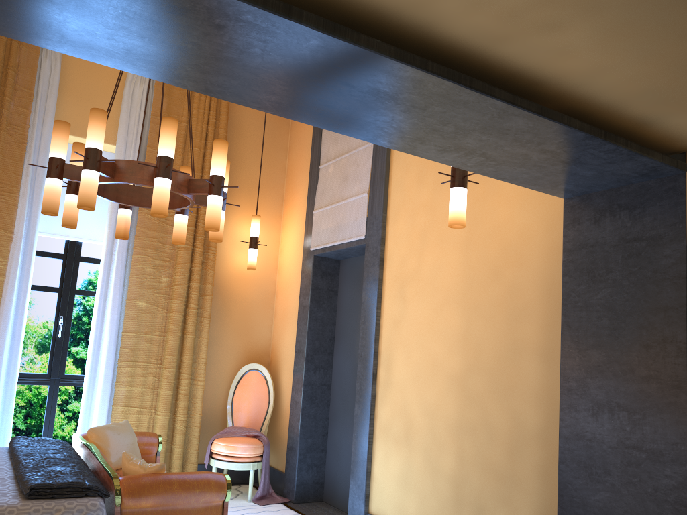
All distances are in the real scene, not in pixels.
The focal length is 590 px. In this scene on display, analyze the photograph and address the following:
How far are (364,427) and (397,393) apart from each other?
16.6 inches

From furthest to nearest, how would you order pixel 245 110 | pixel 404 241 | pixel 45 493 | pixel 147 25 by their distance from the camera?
pixel 245 110
pixel 404 241
pixel 45 493
pixel 147 25

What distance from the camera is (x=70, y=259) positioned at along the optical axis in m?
5.28

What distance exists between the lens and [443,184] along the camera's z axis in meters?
3.99

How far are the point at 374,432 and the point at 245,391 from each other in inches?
67.5

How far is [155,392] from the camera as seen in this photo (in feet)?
17.1

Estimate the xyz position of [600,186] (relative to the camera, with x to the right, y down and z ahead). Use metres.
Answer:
(1.13, -0.37, 2.61)

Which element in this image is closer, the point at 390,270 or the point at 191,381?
the point at 390,270

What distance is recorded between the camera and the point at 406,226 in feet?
14.1

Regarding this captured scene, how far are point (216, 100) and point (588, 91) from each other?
14.4 feet

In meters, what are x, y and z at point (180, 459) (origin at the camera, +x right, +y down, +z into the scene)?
(-1.42, 1.66, 5.20)

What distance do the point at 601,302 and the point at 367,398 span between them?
214 centimetres

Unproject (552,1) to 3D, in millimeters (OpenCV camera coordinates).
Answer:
(516, -662, 1468)

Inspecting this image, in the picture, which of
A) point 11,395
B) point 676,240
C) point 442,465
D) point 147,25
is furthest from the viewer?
point 11,395

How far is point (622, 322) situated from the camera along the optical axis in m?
2.50

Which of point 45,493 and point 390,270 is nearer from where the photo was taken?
point 45,493

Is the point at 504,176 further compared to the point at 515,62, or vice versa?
the point at 504,176

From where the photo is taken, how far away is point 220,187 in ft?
11.2

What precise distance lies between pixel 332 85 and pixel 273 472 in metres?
4.49

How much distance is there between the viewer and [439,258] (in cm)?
393

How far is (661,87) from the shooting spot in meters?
1.87

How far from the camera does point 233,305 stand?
19.0 feet

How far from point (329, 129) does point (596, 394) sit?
5.25 feet
